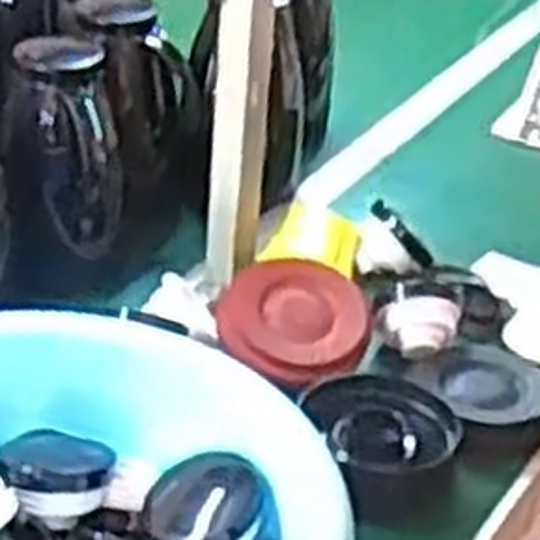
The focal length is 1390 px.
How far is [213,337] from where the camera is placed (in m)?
1.116

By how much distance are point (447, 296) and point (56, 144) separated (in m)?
0.336

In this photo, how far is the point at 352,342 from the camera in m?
1.083

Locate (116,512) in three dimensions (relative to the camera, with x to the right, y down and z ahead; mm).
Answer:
(-96, 153, 863)

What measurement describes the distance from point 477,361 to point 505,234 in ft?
0.788

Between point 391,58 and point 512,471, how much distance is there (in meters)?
1.183

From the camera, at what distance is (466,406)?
107.0 cm

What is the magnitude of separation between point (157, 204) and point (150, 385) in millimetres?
341

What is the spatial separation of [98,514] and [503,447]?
331 mm

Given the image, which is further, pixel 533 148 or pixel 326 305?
pixel 533 148

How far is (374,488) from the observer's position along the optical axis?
1.116 metres

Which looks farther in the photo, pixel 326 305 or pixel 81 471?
pixel 326 305

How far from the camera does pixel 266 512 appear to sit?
835 millimetres

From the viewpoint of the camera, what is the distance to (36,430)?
3.039ft

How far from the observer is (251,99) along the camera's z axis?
1109mm

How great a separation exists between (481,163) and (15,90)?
1.741 feet

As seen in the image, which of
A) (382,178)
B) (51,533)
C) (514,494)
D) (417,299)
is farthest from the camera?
(382,178)

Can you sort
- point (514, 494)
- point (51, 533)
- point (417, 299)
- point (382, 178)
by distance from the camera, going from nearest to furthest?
point (51, 533)
point (514, 494)
point (417, 299)
point (382, 178)

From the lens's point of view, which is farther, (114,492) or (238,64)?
(238,64)

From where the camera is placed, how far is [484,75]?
1.587 m

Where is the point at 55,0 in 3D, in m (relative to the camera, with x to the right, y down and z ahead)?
(-0.215, -0.270, 1.391)

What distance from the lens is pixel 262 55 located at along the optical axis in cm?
110.0

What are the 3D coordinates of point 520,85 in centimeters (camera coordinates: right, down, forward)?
(27.1, -20.1, 156.7)
